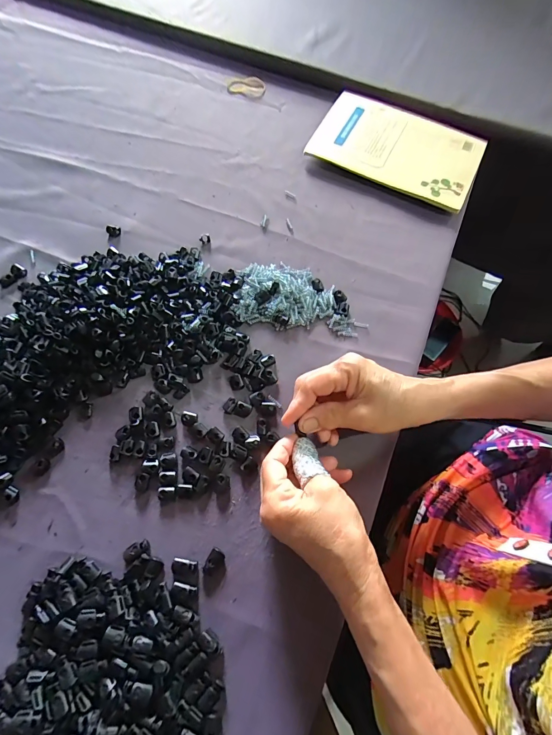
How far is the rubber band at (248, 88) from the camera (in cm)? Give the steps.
Edge pixels: (227, 88), (265, 88)
Physical size: about 5.7 cm
Apparent size = 265 - 227 = 38 px
Focal length: about 350 px
Depth = focal length * physical size / apparent size = 350 * 5.7 / 38 = 52.5 cm
